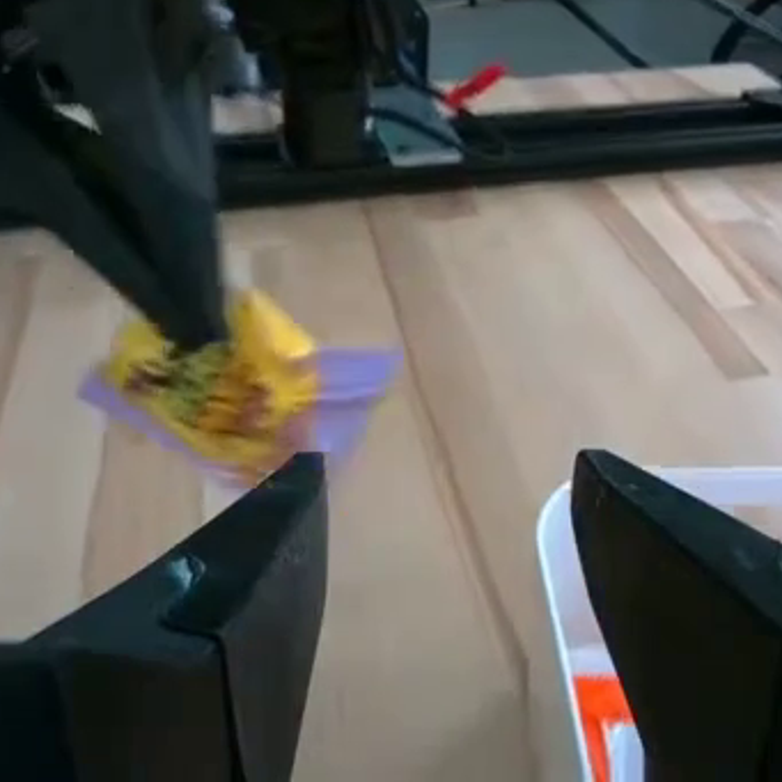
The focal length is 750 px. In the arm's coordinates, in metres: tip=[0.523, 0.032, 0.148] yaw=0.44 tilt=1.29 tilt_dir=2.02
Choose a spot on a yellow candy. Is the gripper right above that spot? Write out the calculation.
Yellow candy: at (223, 386)
Where the gripper would land: below the picture
Error right in the picture ≈ -0.054 m
Error up in the picture ≈ 0.070 m
Picture right, in the arm's axes = (cos(yaw), sin(yaw)) = (cos(0.44), sin(0.44)) = (0.905, 0.426)
Picture up, in the arm's axes = (-sin(yaw), cos(yaw)) = (-0.426, 0.905)
Move = error right × picture right + error up × picture up = -0.054 × (0.905, 0.426) + 0.070 × (-0.426, 0.905) = (-0.079, 0.040) m
New position = tip + move = (0.523, 0.032) + (-0.079, 0.040) = (0.444, 0.072) m
Distance to move = √((-0.079)² + 0.040²) = 0.089 m
Lined up (within 0.02 m)? 0.089 ≥ 0.02, so no
